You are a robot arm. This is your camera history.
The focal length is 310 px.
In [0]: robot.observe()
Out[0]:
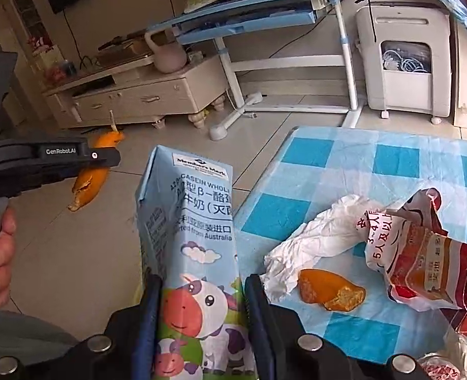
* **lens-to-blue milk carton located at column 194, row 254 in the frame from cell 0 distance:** 0.111 m.
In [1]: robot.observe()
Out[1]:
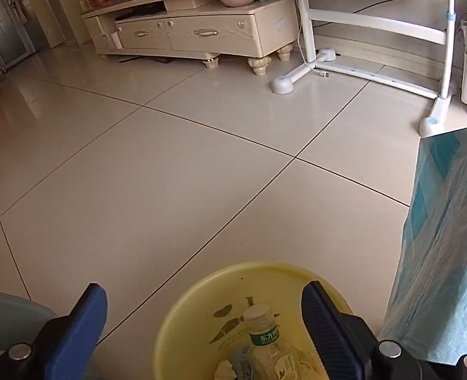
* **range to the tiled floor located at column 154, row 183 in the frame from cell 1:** 0.920 m.
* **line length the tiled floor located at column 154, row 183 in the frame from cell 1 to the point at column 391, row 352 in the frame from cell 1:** 0.899 m.
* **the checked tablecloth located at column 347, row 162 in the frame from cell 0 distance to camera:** 0.346 m.
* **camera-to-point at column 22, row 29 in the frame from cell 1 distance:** 3.752 m.
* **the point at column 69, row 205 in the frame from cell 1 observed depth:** 0.932 m.
